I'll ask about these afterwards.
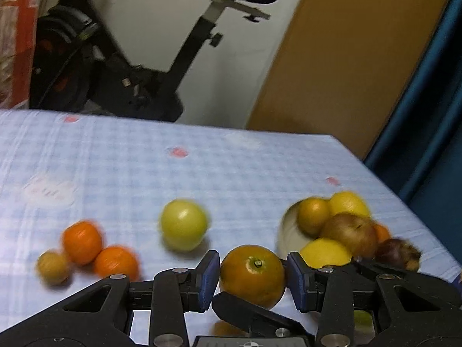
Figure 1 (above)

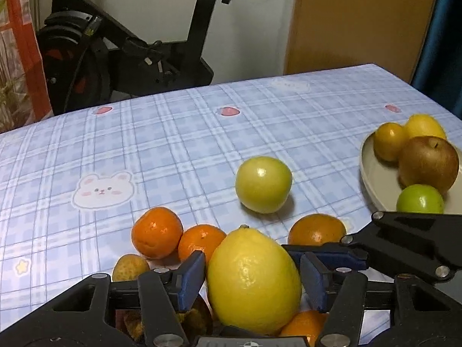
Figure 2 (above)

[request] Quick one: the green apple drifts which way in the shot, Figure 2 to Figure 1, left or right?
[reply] Left
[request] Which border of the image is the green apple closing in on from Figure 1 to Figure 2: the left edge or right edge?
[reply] Right edge
